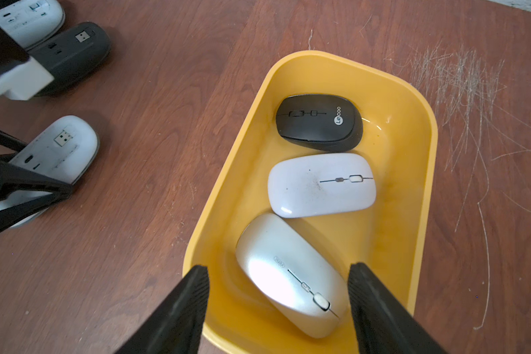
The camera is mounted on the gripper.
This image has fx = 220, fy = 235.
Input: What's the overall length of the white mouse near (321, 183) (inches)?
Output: ~4.3 inches
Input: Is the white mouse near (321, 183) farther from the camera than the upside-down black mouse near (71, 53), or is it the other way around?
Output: the upside-down black mouse
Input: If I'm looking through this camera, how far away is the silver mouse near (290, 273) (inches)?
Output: ~7.7 inches
